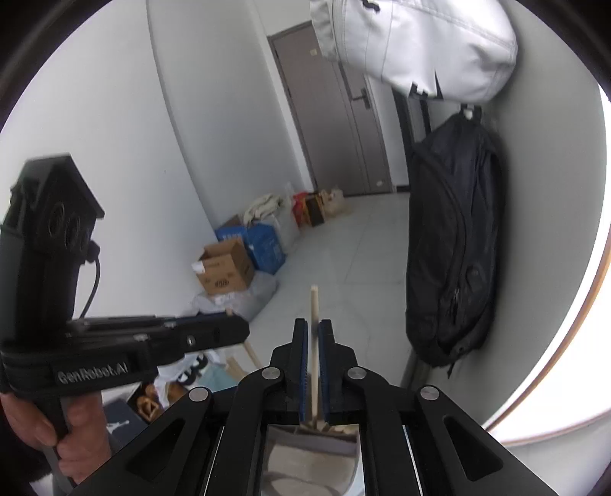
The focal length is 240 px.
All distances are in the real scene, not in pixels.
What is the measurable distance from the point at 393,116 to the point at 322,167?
3.060 ft

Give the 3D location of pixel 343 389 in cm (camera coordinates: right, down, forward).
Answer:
(1.1, 4.4, 7.4)

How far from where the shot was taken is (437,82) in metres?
0.169

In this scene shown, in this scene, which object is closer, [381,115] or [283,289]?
[283,289]

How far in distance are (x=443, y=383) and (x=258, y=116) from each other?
2.176 metres

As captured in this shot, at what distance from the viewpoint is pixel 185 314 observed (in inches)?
44.53

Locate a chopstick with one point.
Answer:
(314,301)

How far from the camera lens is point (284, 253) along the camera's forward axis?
158.4cm

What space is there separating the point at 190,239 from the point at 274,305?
0.597 m

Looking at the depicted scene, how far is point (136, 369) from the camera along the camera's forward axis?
0.067 metres

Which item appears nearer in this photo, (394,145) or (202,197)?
(202,197)

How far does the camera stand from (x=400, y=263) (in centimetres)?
121.6

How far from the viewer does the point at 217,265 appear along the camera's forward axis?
1100 mm

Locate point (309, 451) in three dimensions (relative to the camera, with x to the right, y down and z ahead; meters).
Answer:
(-0.002, 0.177, 0.172)

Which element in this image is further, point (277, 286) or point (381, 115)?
point (381, 115)

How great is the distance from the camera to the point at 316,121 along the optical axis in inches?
80.77

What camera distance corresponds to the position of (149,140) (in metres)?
0.868

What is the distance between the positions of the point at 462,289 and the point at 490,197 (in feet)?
0.425
